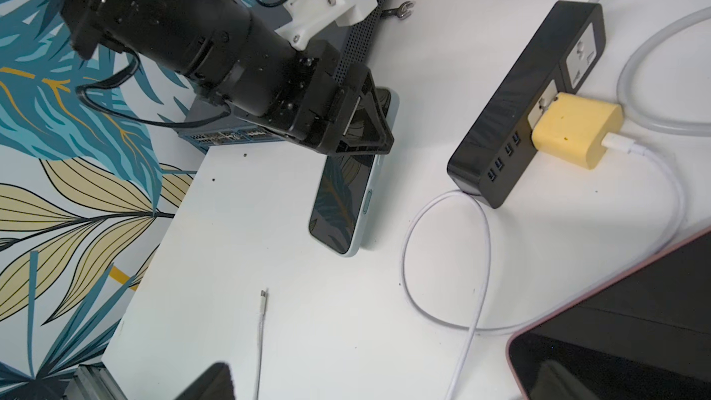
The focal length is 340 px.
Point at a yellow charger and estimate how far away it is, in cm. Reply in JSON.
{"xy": [575, 135], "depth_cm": 23.4}
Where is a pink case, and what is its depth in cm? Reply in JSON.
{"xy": [691, 333], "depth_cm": 17.4}
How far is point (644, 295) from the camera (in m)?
0.19
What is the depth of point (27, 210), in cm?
53.4
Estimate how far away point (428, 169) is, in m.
0.33
